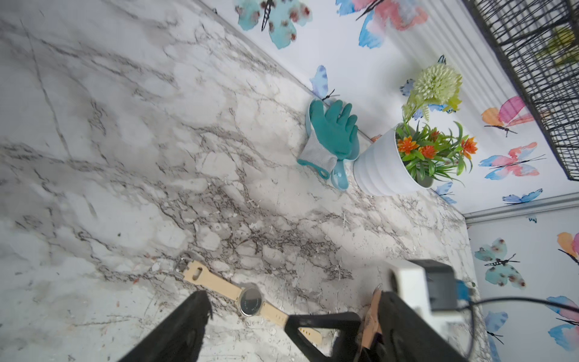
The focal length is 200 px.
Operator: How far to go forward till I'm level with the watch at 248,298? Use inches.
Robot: 4.3 in
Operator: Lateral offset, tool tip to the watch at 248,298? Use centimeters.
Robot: 5.6 cm to the left
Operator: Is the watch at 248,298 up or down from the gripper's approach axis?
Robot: down
